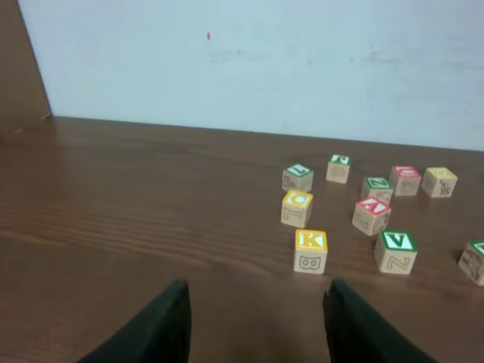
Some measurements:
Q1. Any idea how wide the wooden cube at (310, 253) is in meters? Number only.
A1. 0.030

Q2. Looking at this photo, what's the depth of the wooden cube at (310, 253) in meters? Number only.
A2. 0.310

